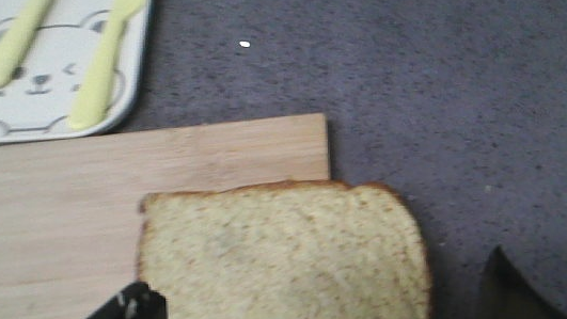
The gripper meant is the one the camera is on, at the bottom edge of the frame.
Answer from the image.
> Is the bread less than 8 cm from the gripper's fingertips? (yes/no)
No.
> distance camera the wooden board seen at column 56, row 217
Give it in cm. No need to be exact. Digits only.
30
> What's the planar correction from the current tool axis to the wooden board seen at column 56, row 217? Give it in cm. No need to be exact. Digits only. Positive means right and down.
(-15, 6)
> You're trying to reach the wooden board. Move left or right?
left
